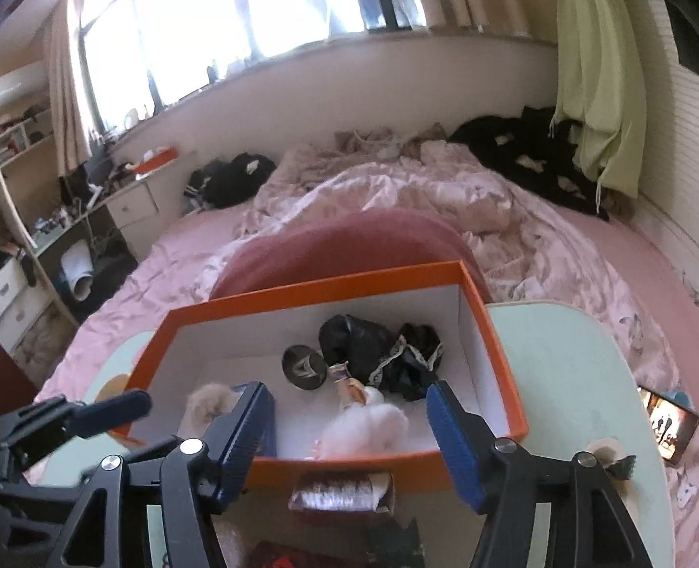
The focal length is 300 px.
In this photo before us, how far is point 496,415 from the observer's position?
129 millimetres

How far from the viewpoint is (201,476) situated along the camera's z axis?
59 mm

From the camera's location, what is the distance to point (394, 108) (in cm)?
107.3

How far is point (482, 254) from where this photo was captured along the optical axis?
0.517 metres

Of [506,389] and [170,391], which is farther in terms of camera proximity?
[170,391]

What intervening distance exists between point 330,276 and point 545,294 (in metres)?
0.382

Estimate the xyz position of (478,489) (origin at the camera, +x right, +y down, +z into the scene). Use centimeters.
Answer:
(3.4, 5.2, 5.8)

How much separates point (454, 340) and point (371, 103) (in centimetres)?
117.4

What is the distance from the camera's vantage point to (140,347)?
1.035ft

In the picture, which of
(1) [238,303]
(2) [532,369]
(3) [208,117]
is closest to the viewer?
(2) [532,369]

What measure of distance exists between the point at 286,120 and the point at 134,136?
0.985 meters

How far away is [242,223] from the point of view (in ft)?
2.774

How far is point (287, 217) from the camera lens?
1.993ft

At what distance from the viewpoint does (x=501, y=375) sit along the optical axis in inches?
4.79

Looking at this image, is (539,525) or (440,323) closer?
(539,525)

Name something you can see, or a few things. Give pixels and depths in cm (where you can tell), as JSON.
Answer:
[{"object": "black cloth", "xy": [372, 349], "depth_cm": 18.0}, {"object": "phone", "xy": [672, 428]}, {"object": "brown roll", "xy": [340, 494], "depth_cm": 9.4}, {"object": "small dark cup", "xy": [304, 368], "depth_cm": 20.6}]

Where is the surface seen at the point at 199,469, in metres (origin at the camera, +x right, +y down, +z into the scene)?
(-0.040, 0.048, 0.060)

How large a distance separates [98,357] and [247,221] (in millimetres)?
590
